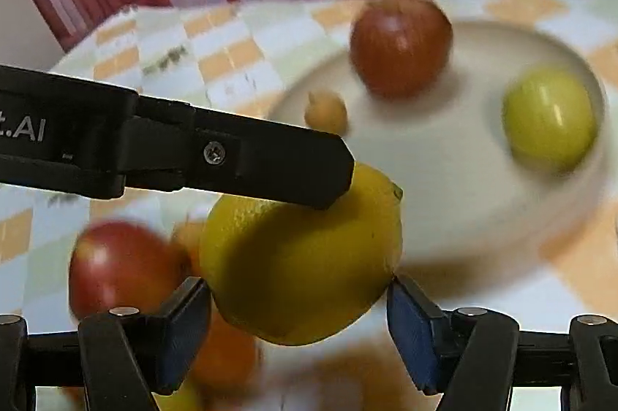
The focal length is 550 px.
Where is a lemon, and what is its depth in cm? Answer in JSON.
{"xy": [293, 274], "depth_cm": 12.7}
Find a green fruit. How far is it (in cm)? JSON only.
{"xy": [549, 117], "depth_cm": 23.7}
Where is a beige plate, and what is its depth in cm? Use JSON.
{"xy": [439, 143], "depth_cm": 29.7}
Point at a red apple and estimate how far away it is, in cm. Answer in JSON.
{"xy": [123, 265], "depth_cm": 23.4}
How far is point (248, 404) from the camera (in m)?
0.221
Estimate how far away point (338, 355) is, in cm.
22.6
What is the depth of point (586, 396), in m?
0.061
